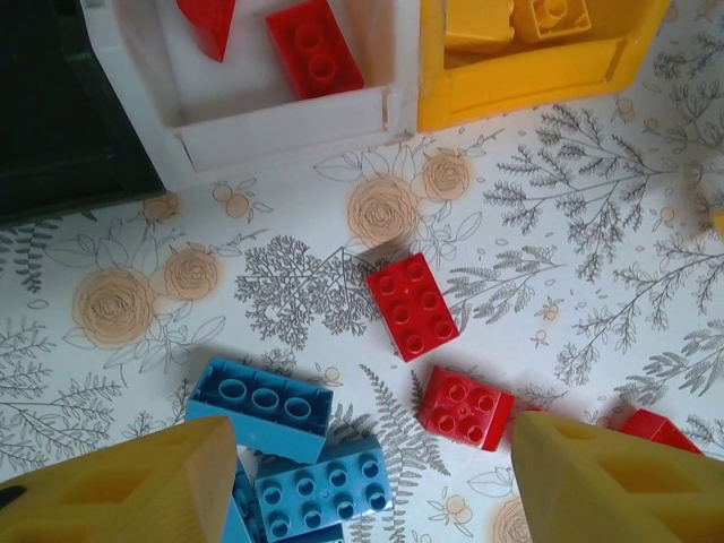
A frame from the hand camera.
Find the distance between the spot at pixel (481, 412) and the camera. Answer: 22.5 cm
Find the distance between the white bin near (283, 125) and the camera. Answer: 19.4 cm
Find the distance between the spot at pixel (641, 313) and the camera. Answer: 25.9 cm
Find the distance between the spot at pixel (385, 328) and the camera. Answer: 24.0 cm
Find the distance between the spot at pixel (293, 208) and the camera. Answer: 23.6 cm
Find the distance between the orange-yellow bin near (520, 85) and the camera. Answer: 21.2 cm
